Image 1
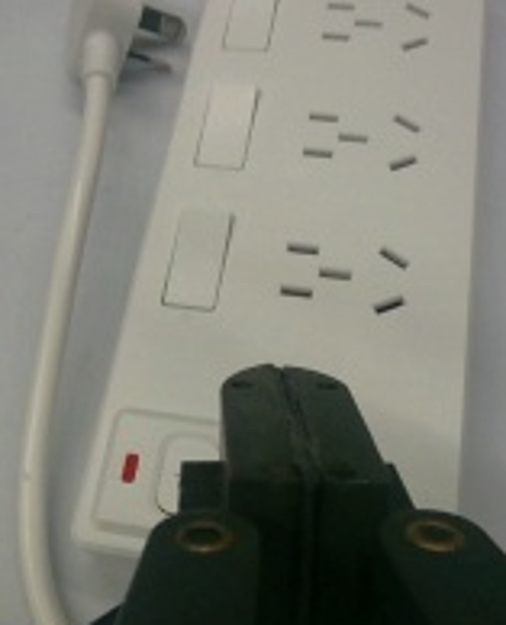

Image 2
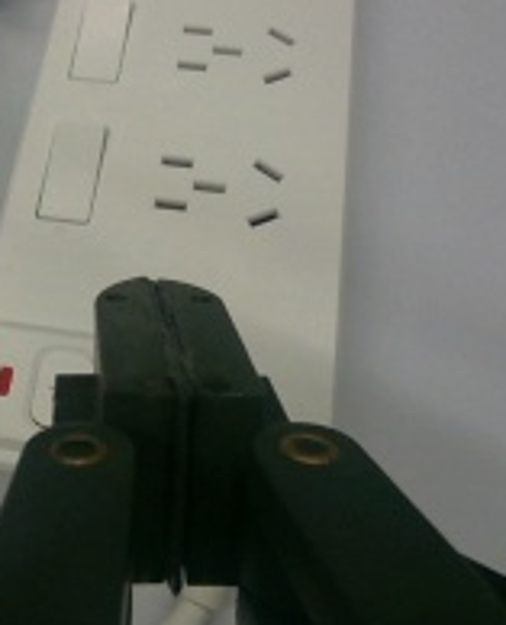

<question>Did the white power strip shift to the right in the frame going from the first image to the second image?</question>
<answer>no</answer>
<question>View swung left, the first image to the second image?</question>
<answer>no</answer>
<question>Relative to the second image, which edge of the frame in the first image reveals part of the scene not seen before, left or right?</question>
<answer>left</answer>
